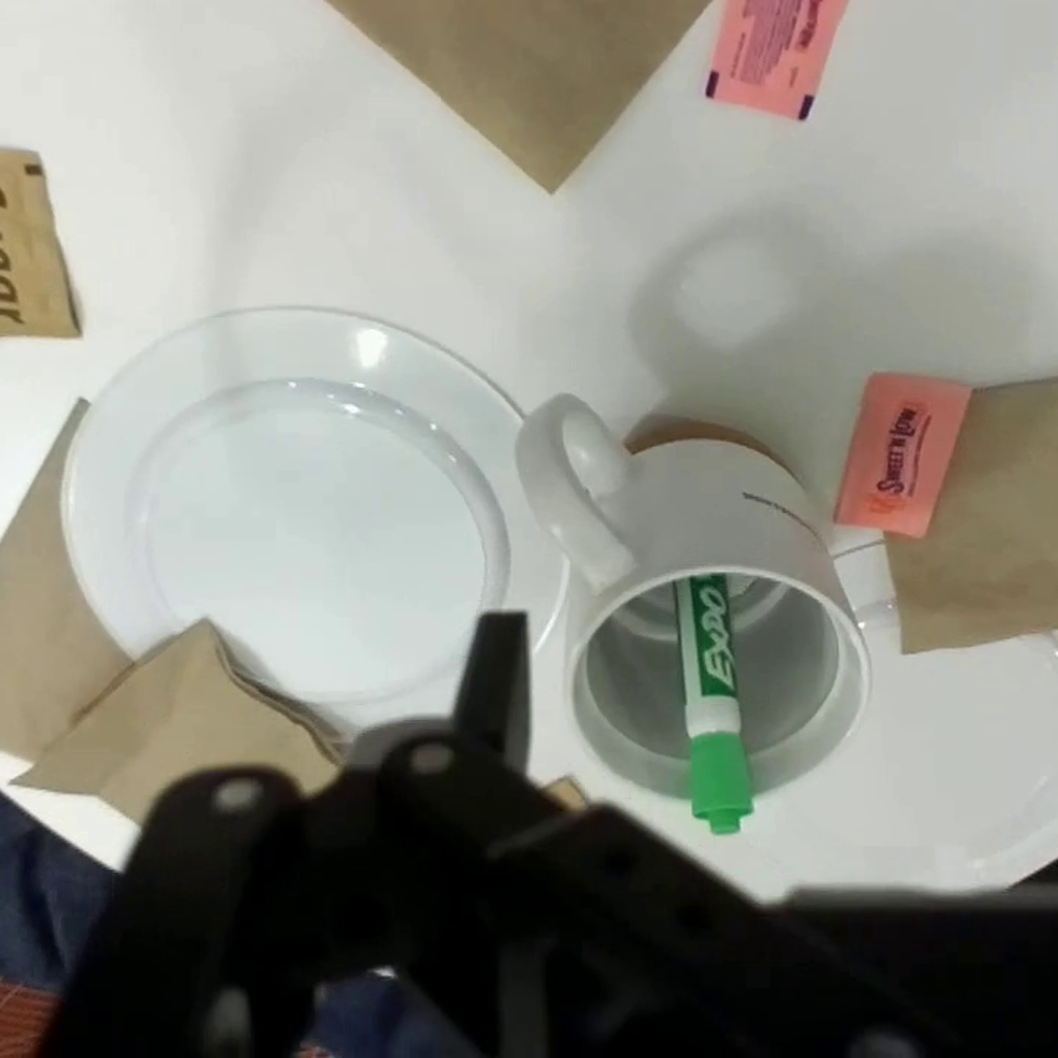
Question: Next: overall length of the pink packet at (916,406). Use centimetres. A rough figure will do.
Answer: 6

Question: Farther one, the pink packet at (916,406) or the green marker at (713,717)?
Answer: pink packet

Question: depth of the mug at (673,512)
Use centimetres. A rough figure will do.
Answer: 32

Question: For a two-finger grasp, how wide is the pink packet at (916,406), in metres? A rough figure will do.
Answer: 0.04

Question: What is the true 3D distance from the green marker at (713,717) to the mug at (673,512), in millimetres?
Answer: 64

